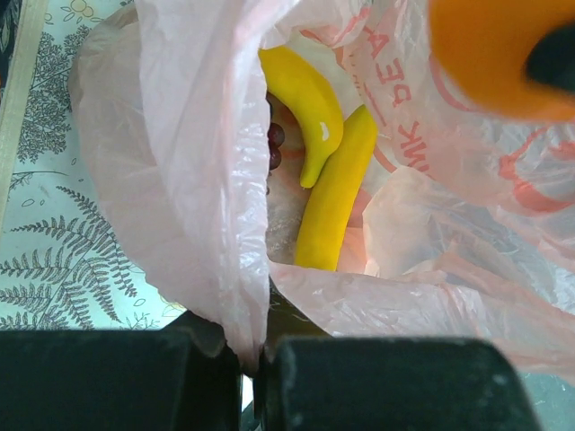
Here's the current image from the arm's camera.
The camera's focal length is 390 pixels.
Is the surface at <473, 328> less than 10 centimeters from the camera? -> no
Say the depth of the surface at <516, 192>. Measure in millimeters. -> Roughly 241 millimeters.
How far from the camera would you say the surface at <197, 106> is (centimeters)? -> 10.3 centimeters, roughly.
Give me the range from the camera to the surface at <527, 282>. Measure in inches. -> Looks like 9.3 inches.
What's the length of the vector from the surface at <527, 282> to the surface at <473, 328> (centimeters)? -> That's roughly 4.7 centimeters.
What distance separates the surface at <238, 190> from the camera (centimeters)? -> Close to 9.8 centimeters.
